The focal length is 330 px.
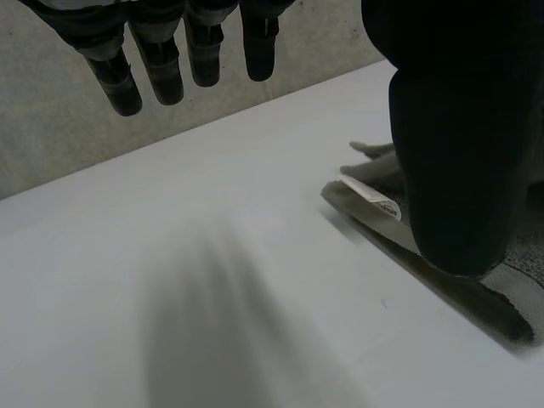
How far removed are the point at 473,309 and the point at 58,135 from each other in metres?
0.624

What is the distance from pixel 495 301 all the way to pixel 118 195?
443 mm

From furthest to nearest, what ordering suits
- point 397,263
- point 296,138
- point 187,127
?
point 187,127 > point 296,138 > point 397,263

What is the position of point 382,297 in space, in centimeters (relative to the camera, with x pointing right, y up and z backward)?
(7.3, -6.1, -22.2)

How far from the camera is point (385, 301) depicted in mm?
219

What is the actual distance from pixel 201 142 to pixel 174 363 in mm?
407

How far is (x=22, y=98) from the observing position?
20.22 inches

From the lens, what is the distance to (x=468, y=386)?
16.6cm

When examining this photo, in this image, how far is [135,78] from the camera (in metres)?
0.564

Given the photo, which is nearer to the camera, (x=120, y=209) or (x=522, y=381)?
(x=522, y=381)

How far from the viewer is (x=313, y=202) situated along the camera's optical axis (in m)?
0.337

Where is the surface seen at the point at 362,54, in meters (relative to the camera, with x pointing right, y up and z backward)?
(0.194, 0.330, -0.719)

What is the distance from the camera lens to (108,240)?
1.206ft

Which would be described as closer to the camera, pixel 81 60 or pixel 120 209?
pixel 120 209

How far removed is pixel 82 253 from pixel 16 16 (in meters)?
0.375

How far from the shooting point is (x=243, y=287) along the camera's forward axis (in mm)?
261

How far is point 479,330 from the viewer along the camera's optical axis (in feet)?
0.616

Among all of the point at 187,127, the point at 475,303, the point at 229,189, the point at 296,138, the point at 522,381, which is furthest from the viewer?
the point at 187,127

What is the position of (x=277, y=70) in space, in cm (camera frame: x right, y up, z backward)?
(0.9, 27.1, -65.9)

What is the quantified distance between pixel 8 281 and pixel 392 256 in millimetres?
382

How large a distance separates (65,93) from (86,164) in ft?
0.395

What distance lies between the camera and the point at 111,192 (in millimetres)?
473

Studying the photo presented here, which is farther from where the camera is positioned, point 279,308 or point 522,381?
point 279,308
